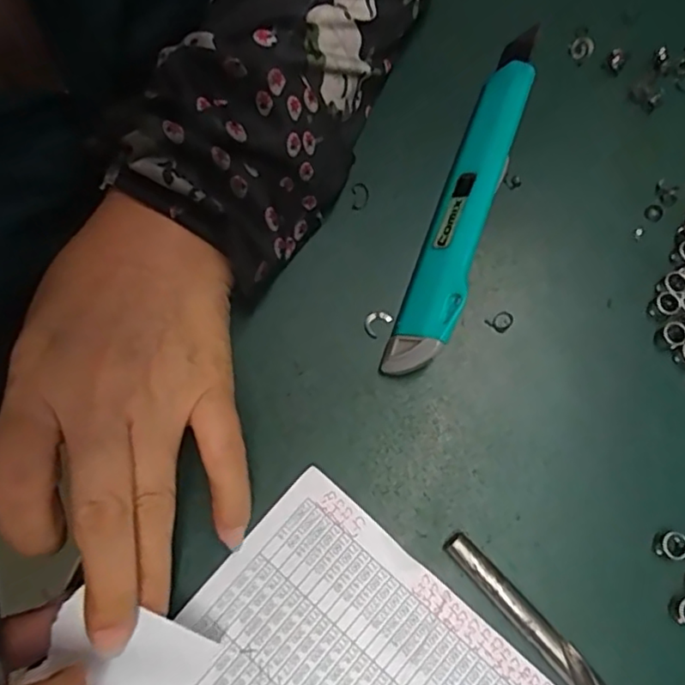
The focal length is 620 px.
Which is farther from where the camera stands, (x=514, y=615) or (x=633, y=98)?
(x=633, y=98)

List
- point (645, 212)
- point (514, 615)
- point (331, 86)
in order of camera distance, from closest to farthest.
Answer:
point (514, 615), point (331, 86), point (645, 212)

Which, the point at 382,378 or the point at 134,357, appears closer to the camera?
the point at 134,357

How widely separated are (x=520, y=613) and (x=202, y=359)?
5.74 inches

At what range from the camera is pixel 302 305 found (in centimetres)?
26.0

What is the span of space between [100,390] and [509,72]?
0.219m

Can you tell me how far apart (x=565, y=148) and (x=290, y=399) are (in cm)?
17.3

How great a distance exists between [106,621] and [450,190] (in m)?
0.205

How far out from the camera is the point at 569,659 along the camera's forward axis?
0.217 metres

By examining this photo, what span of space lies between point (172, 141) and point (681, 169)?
0.218 meters

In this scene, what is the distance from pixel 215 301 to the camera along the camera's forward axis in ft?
0.753

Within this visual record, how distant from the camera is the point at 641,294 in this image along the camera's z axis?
0.851 feet

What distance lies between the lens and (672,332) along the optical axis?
25.0 centimetres

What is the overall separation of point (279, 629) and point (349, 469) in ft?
0.205

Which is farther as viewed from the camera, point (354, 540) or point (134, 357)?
point (354, 540)

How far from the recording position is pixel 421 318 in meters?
0.243

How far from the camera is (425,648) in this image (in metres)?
0.223

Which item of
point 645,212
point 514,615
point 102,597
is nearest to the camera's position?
point 102,597

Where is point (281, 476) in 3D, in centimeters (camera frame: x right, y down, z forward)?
(-2.3, 5.2, 23.9)

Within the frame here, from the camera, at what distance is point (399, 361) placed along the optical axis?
24.2cm

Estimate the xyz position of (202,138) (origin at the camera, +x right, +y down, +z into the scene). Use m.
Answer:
(-0.048, -0.070, 0.215)

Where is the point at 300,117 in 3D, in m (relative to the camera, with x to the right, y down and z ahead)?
(-0.015, -0.083, 0.228)

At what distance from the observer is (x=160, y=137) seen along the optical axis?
21.0 centimetres
